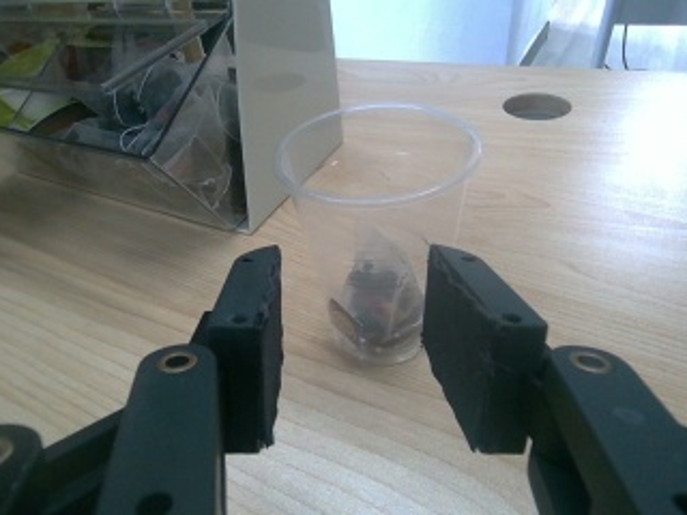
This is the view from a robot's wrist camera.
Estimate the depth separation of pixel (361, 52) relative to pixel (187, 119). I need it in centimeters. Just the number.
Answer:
170.3
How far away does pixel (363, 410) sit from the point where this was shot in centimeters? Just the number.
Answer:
19.1
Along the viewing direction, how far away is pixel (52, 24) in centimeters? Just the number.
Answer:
34.2
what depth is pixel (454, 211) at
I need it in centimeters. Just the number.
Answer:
15.6
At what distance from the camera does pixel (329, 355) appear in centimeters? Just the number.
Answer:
21.3
